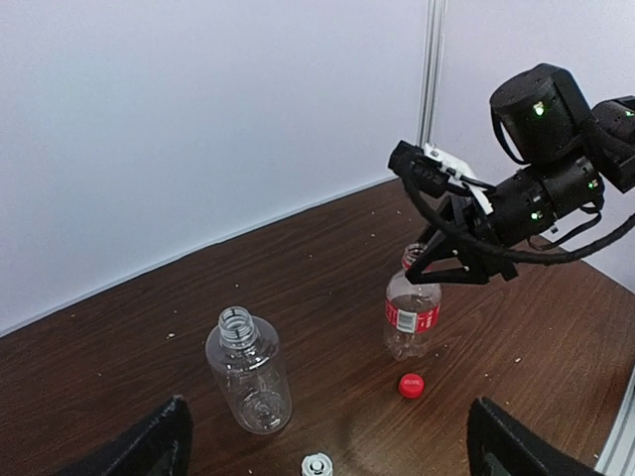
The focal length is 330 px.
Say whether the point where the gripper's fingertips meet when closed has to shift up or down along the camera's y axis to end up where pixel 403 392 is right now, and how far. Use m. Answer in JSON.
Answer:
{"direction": "down", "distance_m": 0.123}

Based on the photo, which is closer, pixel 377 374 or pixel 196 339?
pixel 377 374

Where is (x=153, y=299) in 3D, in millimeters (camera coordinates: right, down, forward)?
(-290, 86, 505)

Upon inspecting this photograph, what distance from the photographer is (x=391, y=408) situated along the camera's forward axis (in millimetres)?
365

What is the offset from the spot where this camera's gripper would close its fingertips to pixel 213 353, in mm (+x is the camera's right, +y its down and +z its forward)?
(-98, 37, 173)

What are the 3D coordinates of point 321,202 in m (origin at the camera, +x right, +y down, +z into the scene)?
(-0.010, -0.105, 0.763)

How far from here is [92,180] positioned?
0.45 metres

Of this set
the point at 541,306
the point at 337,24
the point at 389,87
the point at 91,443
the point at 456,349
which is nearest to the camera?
the point at 91,443

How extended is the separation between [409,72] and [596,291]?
67.3cm

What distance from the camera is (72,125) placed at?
391 mm

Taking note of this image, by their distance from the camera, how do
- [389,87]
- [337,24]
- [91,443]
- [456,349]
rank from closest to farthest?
[91,443] < [456,349] < [337,24] < [389,87]

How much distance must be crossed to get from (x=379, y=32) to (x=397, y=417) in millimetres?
753

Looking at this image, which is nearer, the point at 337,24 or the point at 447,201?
the point at 447,201

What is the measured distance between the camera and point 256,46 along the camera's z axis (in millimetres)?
514

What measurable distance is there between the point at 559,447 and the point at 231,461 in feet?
1.28

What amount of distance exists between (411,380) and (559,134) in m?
0.32

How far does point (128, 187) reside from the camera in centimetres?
49.8

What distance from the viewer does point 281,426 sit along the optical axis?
336mm

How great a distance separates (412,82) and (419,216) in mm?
369

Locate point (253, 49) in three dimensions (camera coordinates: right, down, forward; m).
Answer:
(-0.130, -0.356, 0.514)

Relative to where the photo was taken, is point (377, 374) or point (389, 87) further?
point (389, 87)

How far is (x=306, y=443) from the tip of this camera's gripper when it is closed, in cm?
29.0

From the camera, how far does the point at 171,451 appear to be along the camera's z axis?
3.10 inches

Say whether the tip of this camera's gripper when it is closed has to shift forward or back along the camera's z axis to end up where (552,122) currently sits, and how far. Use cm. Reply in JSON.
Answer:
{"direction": "forward", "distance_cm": 10.1}

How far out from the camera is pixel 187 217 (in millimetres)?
595

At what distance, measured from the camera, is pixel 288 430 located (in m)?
0.34

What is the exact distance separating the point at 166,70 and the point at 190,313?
394 millimetres
